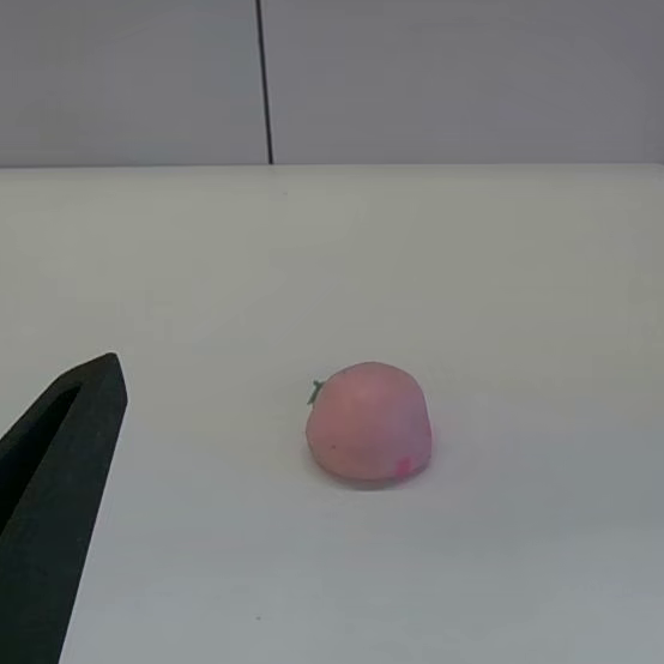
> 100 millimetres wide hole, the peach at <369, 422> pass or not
Yep
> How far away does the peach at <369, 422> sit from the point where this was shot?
13 inches
